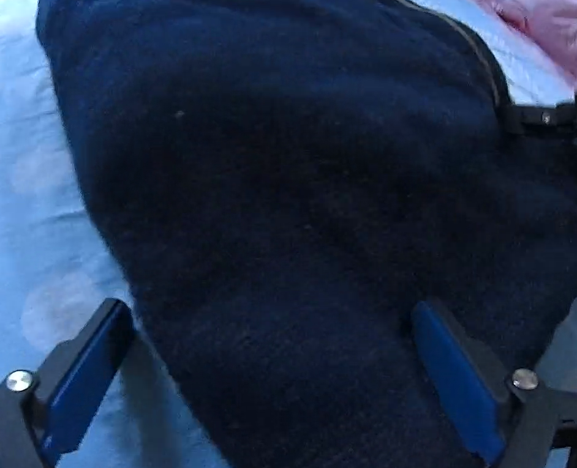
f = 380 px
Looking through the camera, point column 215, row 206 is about 10.9 centimetres away.
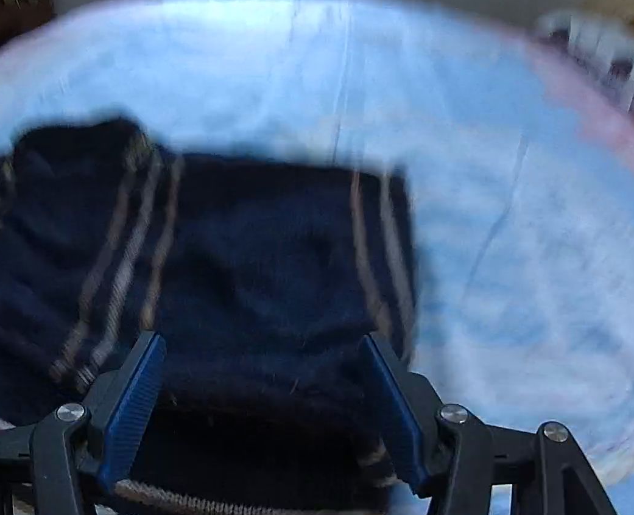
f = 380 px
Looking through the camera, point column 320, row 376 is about 13.9 centimetres away.
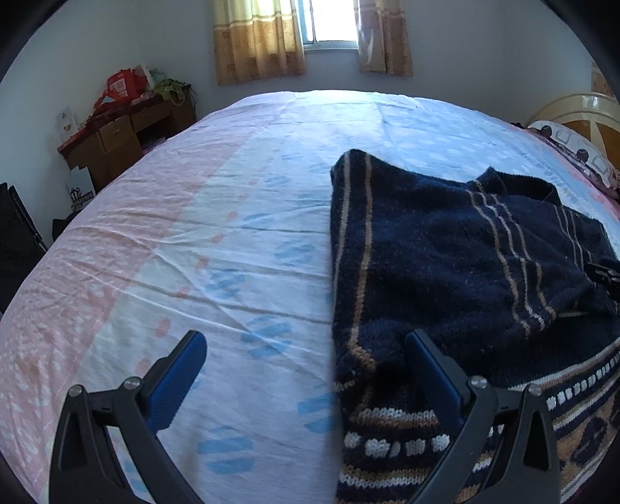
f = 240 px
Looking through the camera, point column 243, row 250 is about 18.6 centimetres away.
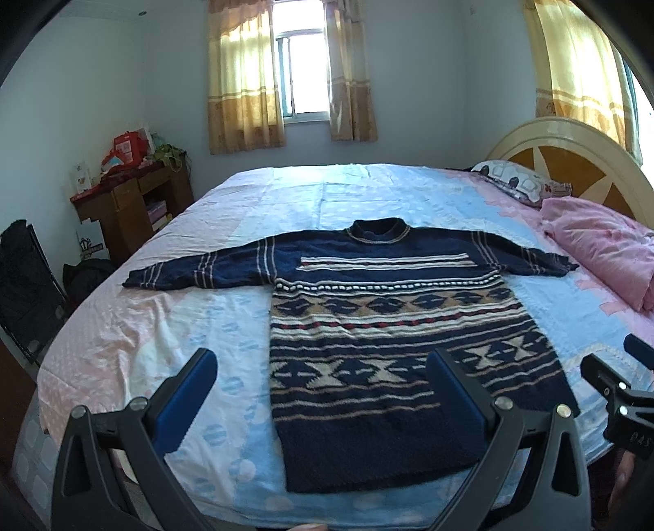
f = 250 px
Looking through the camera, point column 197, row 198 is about 234.0 centimetres away.
